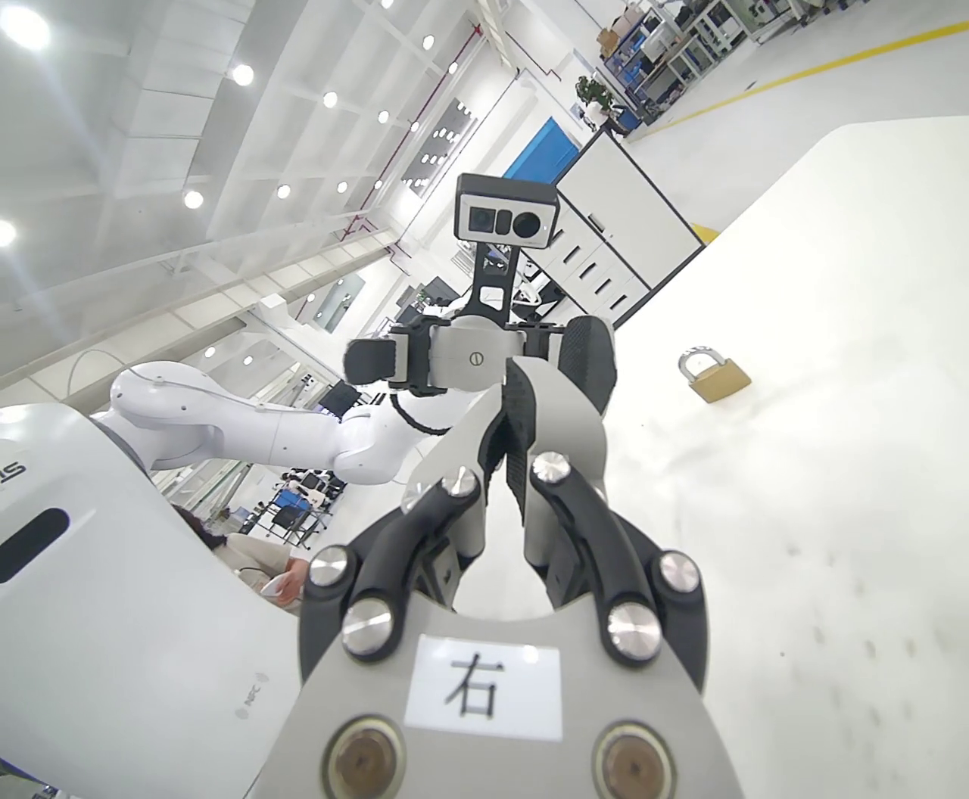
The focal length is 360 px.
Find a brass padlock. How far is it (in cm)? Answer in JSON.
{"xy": [724, 378], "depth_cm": 33.8}
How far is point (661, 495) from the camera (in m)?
0.34
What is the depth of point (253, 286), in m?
4.57
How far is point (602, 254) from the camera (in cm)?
207.7
